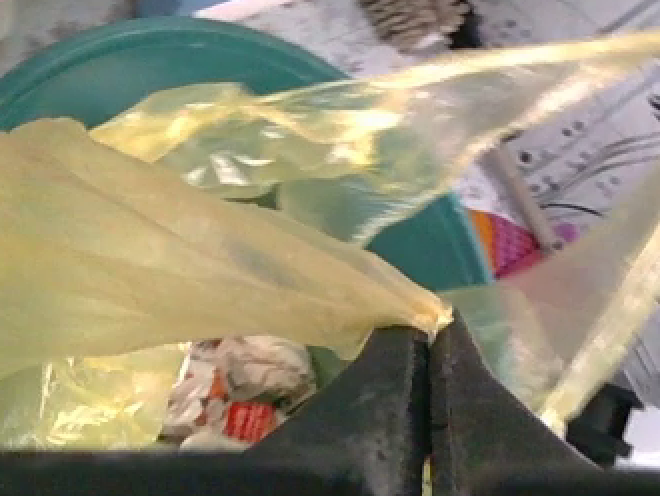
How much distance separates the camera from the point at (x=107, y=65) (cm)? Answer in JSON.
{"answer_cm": 34.2}

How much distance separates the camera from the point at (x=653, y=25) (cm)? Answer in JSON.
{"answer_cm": 78.6}

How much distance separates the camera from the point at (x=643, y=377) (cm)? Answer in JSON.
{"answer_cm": 96.8}

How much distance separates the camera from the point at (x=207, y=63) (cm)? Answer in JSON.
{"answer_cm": 37.9}

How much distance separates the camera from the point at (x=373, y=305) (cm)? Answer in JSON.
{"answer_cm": 13.0}

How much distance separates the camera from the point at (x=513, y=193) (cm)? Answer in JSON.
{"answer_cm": 83.0}

